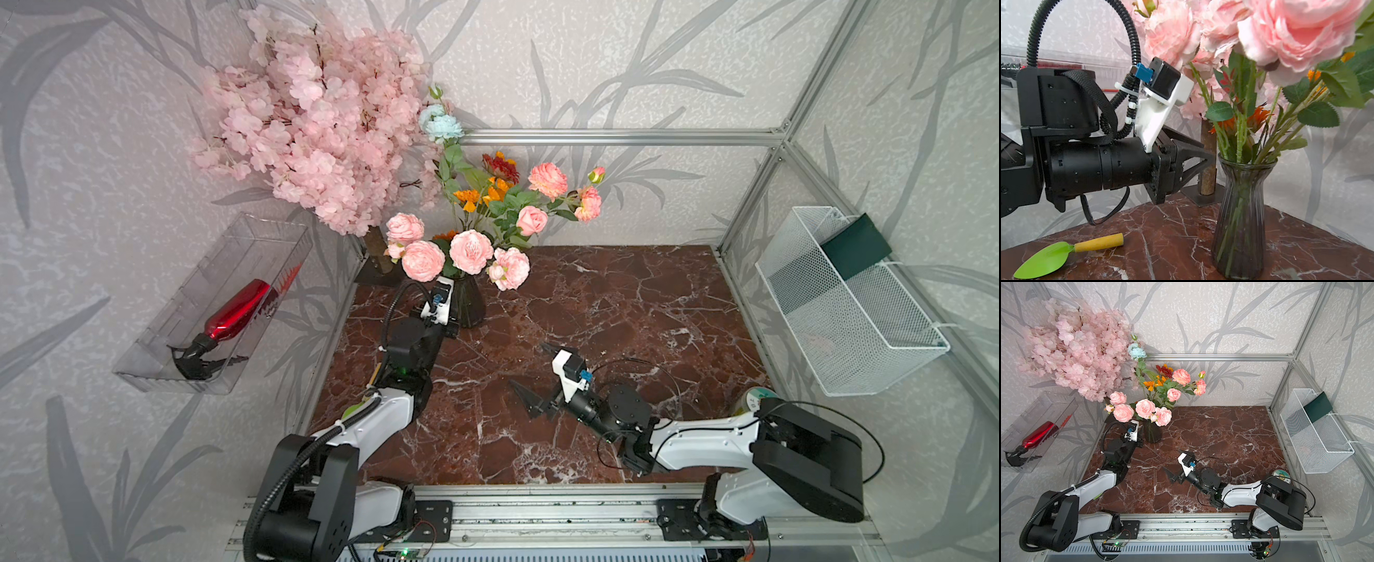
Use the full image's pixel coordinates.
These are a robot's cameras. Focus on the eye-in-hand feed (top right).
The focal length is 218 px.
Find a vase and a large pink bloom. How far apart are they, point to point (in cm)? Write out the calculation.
Vase: pixel (1238, 230), depth: about 38.7 cm
Large pink bloom: pixel (1301, 24), depth: about 14.4 cm
Difference across the image: about 19.8 cm
Depth difference = 38.7 - 14.4 = 24.3 cm
Distance = sqrt(difference across the image^2 + depth difference^2) = sqrt(19.8^2 + 24.3^2) = 31.3 cm
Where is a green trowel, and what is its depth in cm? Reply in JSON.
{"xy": [1059, 256], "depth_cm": 43.6}
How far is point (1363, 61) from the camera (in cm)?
21.1
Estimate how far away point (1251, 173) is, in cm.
35.5
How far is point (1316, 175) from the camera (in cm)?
57.1
